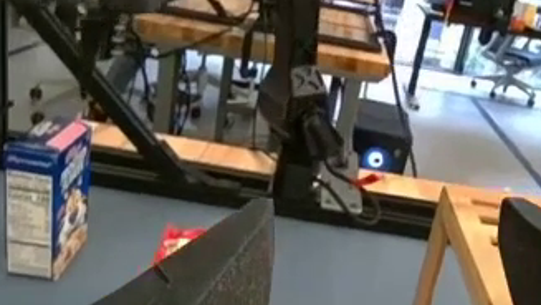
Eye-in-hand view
### I need the width of the blue cereal box near x=45, y=158. Tell me briefly.
About 3 inches.

### What does the blue cereal box near x=45, y=158 measure lengthwise? Tell me briefly.
I'd put the blue cereal box near x=45, y=158 at 5 inches.

